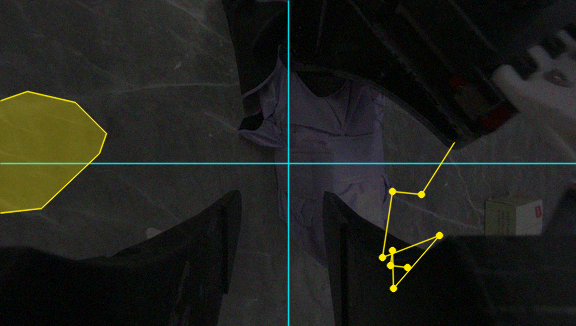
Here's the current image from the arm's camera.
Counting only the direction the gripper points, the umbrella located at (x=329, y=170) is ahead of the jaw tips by 0.9 inches.
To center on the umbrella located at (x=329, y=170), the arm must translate right.
